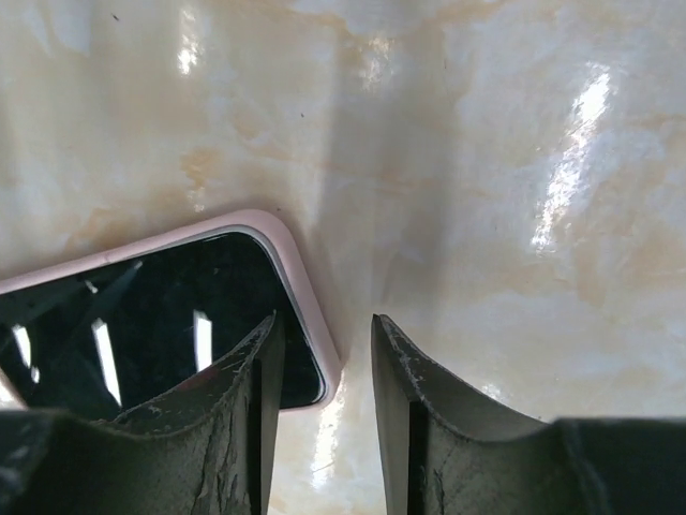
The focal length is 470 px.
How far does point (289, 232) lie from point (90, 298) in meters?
0.079

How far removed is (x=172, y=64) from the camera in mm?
137

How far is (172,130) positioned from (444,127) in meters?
0.084

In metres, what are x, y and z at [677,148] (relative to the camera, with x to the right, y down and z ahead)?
(0.086, -0.028, 0.118)

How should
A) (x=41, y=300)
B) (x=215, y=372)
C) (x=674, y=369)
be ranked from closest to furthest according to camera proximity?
(x=215, y=372), (x=674, y=369), (x=41, y=300)

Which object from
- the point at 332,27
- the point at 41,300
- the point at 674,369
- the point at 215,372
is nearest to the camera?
the point at 215,372

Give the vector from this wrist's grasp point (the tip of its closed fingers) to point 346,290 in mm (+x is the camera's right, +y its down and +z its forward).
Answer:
(6, -10, 8)

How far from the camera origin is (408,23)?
0.119m

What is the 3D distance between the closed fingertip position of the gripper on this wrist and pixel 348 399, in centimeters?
4.4

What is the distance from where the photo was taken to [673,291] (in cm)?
13.4

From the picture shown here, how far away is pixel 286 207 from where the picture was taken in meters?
0.149

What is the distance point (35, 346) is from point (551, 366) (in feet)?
0.641

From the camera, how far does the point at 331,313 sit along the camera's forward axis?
16.2 centimetres

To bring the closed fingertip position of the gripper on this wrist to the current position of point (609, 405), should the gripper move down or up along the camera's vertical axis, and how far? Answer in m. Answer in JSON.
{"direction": "down", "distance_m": 0.028}

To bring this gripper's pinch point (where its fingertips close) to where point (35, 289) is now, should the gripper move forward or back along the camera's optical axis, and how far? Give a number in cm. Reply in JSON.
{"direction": "forward", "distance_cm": 2.2}

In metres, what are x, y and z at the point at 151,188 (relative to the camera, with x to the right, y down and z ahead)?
(-0.065, -0.023, 0.156)

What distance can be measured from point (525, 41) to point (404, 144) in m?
0.039

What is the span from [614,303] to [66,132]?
18.4 centimetres

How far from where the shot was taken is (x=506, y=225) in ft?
0.447

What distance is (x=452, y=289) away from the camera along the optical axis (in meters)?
0.148

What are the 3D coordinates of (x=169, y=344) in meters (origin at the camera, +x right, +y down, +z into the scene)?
(-0.063, 0.032, 0.168)

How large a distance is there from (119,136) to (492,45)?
0.117 meters

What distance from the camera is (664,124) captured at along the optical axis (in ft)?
0.383

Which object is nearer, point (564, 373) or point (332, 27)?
point (332, 27)

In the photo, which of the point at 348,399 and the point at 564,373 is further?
the point at 348,399

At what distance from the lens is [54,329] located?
0.178 m

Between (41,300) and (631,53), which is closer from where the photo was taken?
(631,53)
